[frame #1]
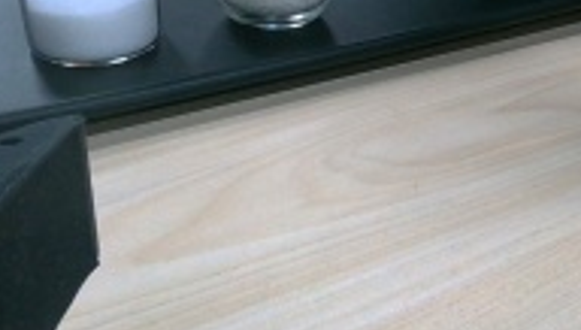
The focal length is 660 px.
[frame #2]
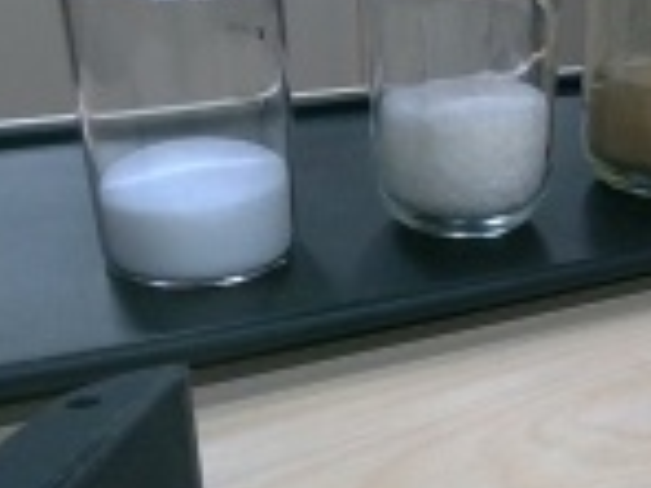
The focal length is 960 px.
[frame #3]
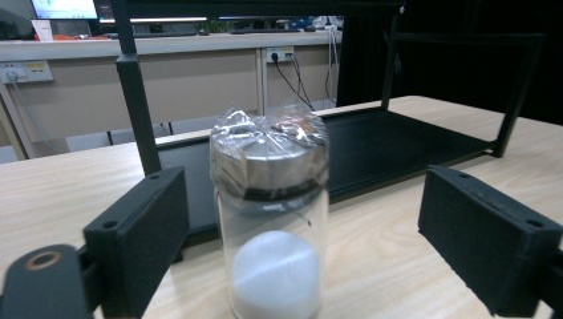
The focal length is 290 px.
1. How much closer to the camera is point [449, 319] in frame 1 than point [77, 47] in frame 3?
106.8 cm
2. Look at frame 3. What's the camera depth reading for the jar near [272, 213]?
around 12.2 cm
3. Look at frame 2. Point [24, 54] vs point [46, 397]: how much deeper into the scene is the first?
around 135.8 cm
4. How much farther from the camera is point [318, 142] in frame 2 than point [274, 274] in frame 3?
27.6 cm
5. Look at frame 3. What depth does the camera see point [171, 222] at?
around 8.5 cm
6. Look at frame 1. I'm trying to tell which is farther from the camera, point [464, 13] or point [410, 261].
point [464, 13]
